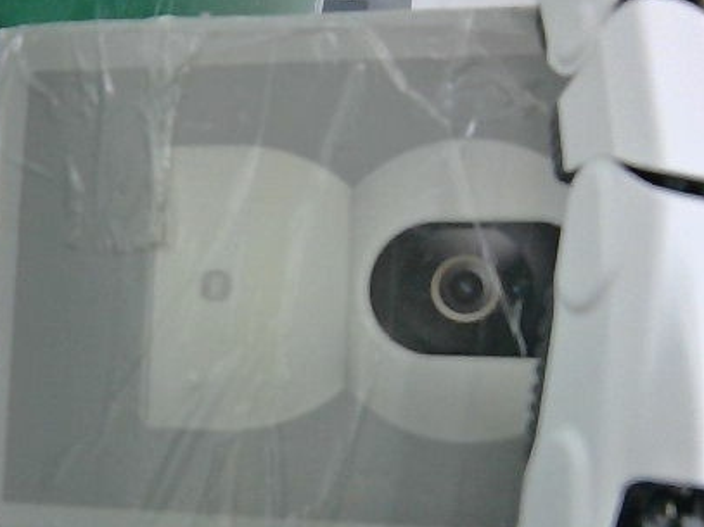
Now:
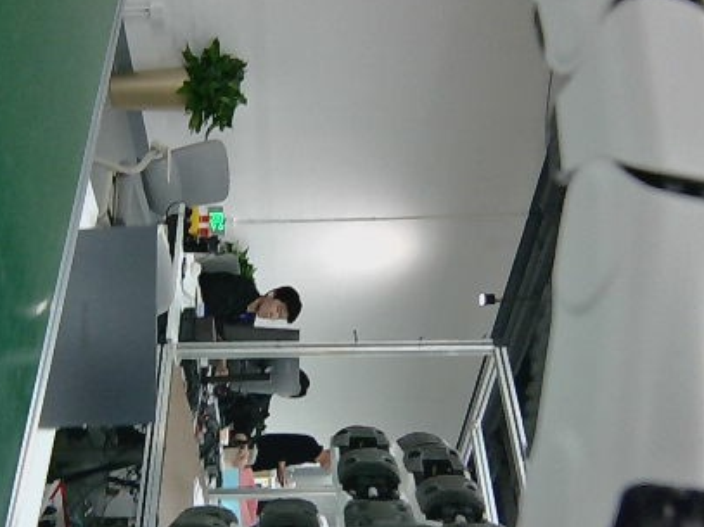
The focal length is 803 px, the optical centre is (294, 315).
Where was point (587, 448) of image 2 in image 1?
on the gripper
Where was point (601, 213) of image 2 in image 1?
moved
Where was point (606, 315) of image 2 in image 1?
on the gripper
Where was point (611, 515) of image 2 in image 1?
on the gripper
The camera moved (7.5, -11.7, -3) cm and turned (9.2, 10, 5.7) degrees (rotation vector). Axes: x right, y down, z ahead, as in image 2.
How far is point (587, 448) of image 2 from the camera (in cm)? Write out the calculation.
Same point in image 1: it moves with the camera, so can't triangulate
Depth: about 8.9 cm
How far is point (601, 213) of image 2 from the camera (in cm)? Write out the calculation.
Same point in image 1: it moved, so can't triangulate
Depth: about 10.9 cm
